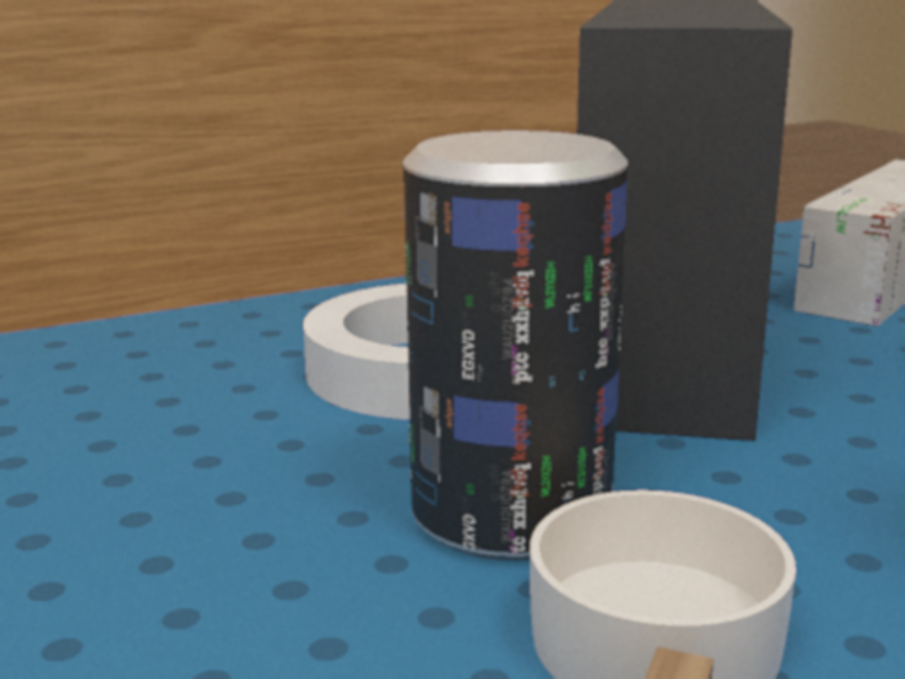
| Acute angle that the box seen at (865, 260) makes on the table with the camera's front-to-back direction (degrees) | 37 degrees |
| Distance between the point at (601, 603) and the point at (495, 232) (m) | 0.107 m |
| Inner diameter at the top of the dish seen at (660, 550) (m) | 0.064 m |
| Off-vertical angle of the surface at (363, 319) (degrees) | 0 degrees |
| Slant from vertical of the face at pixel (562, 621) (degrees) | 1 degree |
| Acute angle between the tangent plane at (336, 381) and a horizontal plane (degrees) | 90 degrees |
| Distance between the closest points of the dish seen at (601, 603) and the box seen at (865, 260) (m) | 0.267 m |
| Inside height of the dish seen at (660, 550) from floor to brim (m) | 0.022 m |
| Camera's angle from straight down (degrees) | 71 degrees |
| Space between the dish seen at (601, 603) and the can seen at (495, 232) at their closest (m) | 0.012 m |
